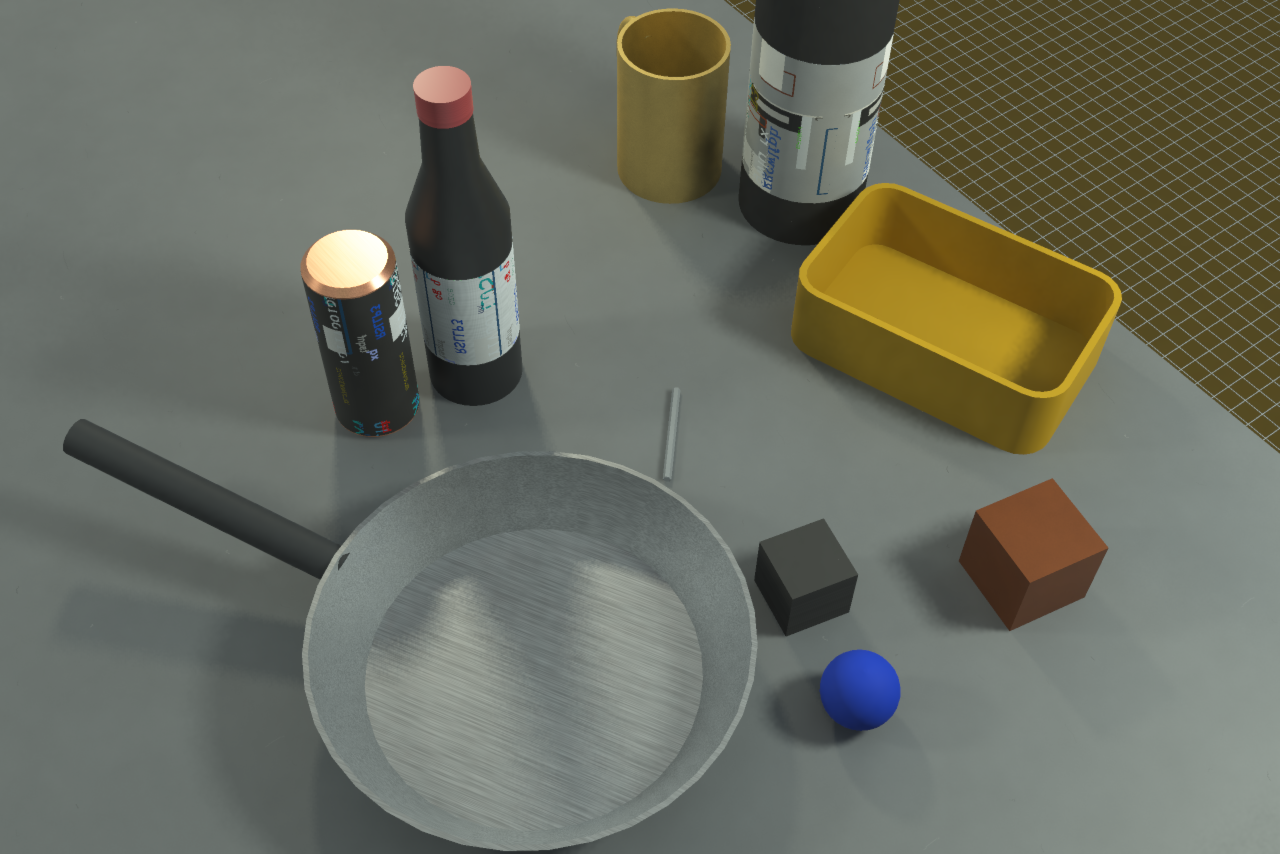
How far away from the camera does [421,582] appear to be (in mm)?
841

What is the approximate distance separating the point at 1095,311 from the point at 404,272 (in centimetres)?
45.8

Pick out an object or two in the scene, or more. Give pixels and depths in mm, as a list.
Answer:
- bin (957, 310): 977 mm
- block (1031, 553): 801 mm

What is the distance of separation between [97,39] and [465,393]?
1.580 feet

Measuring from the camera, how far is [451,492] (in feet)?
2.768

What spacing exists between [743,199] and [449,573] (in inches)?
13.92

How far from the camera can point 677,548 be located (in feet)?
2.738

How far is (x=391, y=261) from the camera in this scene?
0.820m

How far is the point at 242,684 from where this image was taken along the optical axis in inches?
31.68

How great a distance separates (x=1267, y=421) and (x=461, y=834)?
1505 millimetres

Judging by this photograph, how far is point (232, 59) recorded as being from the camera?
113.3 cm

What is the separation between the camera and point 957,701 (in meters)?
0.803

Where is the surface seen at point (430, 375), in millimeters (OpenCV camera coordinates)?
(-133, -33, 931)

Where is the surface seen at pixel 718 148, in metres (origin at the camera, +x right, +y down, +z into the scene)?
(0.055, -0.195, 1.026)

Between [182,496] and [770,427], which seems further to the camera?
[770,427]

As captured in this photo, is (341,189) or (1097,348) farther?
(341,189)

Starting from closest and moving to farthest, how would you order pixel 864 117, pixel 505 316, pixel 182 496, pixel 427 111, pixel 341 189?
1. pixel 427 111
2. pixel 182 496
3. pixel 505 316
4. pixel 864 117
5. pixel 341 189

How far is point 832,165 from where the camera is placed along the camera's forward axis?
37.81 inches
